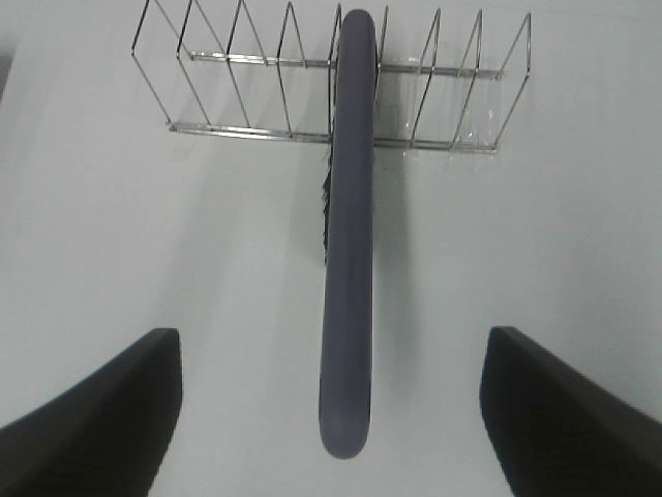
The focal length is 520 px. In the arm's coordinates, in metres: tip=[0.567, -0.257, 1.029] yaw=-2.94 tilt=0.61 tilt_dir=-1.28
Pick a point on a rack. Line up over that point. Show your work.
Rack: pixel (472, 71)
Spot straight below the gripper: (340, 360)
Error right in the image ≈ 0.121 m
Error up in the image ≈ 0.264 m
Image right, in the arm's axes = (cos(yaw), sin(yaw)) = (cos(-2.94), sin(-2.94)) = (-0.980, -0.200)
Image up, in the arm's axes = (-sin(yaw), cos(yaw)) = (0.200, -0.980)
Move = error right · image right + error up · image up = 0.121 · (-0.980, -0.200) + 0.264 · (0.200, -0.980) = (-0.066, -0.283) m
New position = tip + move = (0.567, -0.257) + (-0.066, -0.283) = (0.501, -0.540) m
Length of the move = √((-0.066)² + (-0.283)²) = 0.291 m
Already lined up (within 0.02 m)? 0.291 ≥ 0.02, so no
